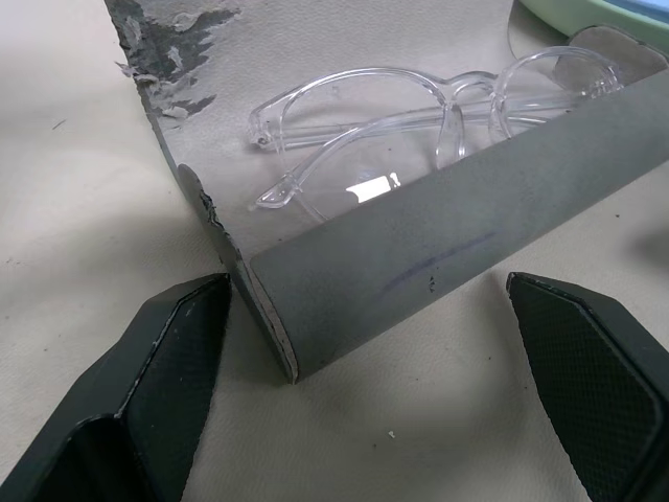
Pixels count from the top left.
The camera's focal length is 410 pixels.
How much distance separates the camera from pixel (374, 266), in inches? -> approximately 3.3 inches
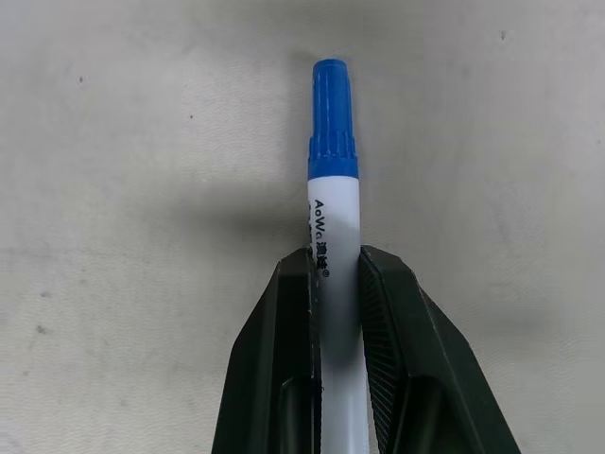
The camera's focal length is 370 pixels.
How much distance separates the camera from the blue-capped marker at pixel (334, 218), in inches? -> approximately 3.7 inches
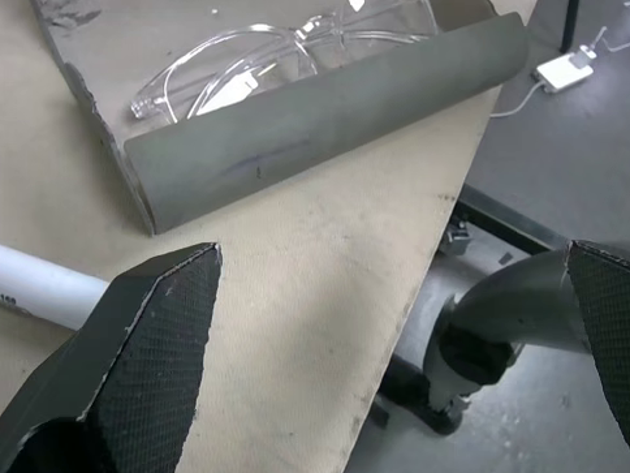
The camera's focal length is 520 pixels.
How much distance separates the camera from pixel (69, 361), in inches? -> approximately 2.5 inches
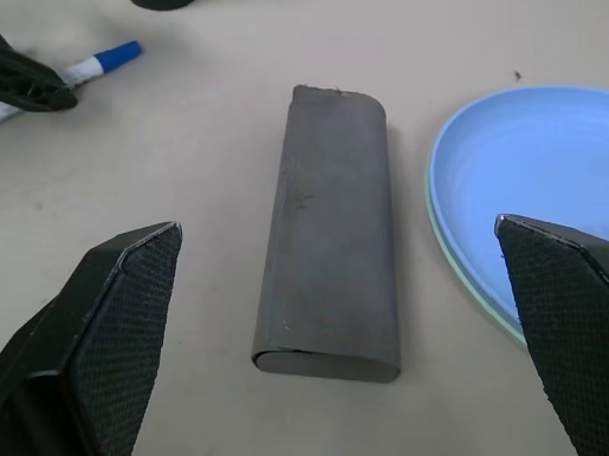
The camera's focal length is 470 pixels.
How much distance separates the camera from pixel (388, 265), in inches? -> approximately 8.5 inches
